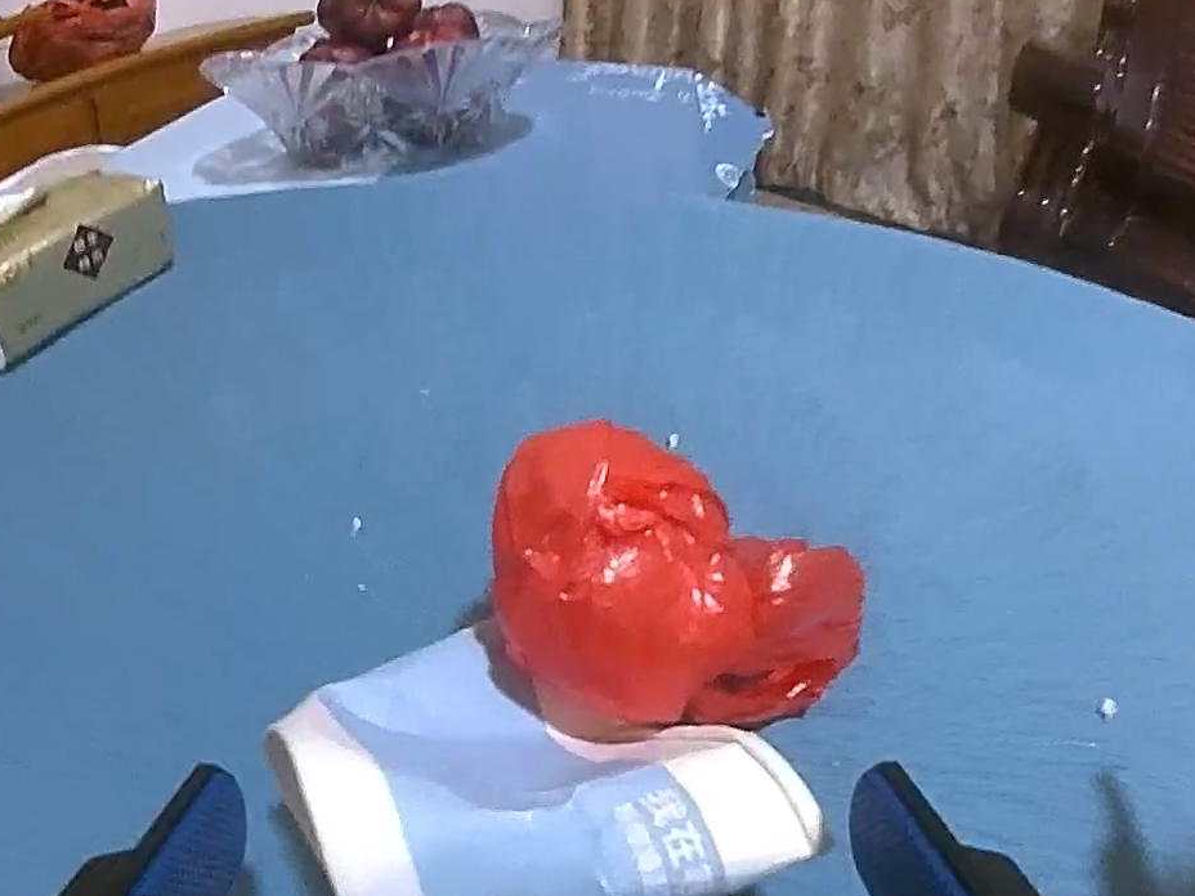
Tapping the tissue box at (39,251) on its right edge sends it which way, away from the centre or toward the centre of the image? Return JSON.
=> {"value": "away from the centre"}
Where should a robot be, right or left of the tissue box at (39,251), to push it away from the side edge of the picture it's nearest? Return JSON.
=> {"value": "left"}
